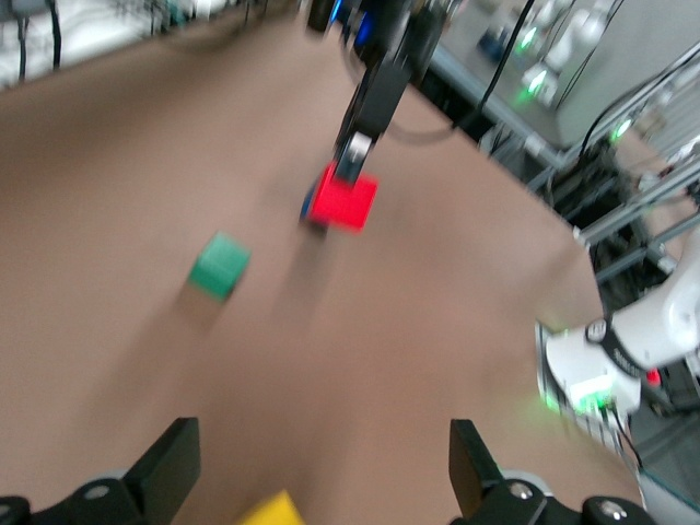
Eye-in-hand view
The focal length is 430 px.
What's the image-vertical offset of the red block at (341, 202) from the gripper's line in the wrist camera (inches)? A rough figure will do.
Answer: 4 up
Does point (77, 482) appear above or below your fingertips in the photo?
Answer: below
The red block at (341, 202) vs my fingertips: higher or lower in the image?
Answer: higher
